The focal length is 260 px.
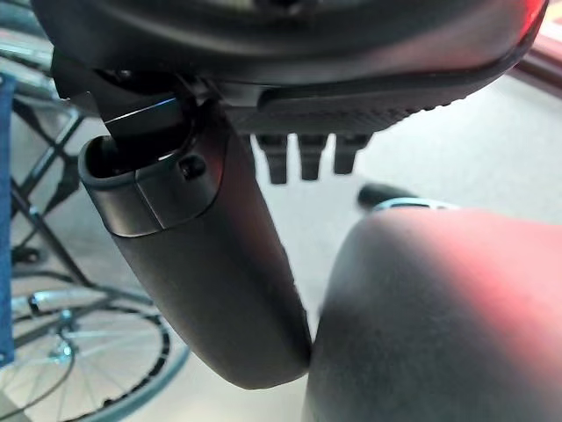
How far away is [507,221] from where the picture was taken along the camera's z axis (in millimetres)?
81

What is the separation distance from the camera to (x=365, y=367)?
0.079 meters

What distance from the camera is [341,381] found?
0.084 metres

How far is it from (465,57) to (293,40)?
0.045 meters

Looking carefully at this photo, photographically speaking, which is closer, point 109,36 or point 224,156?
point 109,36

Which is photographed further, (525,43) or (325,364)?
(325,364)

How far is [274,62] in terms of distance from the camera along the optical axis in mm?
65

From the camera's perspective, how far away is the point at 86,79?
69 mm

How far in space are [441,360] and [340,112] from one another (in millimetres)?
76

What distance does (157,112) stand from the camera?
7.6 cm

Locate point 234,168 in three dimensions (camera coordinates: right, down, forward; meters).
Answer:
(-0.015, -0.017, 0.088)

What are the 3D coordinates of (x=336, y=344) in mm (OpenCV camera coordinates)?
(20, 43, 91)

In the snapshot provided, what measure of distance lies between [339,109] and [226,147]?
0.037 meters

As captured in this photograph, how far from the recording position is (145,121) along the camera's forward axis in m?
0.077

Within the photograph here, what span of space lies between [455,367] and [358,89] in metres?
0.074

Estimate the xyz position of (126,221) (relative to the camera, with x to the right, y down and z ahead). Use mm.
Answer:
(-48, 0, 84)

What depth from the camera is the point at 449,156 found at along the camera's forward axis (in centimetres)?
55.8

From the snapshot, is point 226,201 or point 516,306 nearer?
point 516,306

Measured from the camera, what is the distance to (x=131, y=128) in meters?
0.078

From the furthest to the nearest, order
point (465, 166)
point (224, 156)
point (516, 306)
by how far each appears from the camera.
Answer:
point (465, 166) → point (224, 156) → point (516, 306)

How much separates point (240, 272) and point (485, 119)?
67.5cm

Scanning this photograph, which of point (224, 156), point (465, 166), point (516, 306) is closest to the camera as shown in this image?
point (516, 306)
